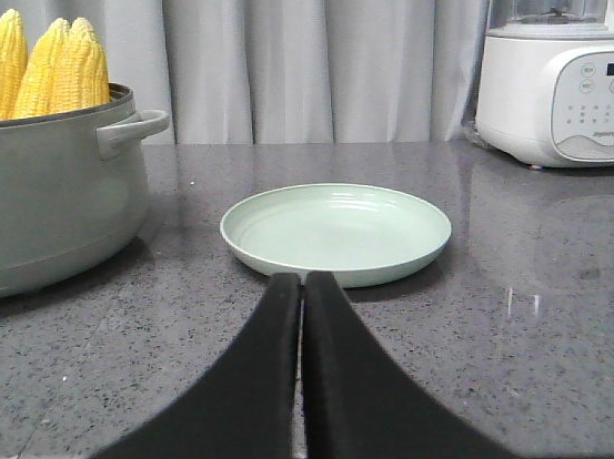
do i go right to grab the pot at (49, 192)?
Answer:
nope
do i go right to grab the green plate at (369, 234)?
Answer:
yep
How far is the green plate at (369, 234) in front of your fingers, counting only the gripper's forward direction? No need to be exact. Write numbers in words.
Answer:
thirty-five centimetres
How far forward is the pot at (49, 192), measured from the fingertips along where the gripper points? No need to be exact. Write numbers in words.
Answer:
twenty-five centimetres
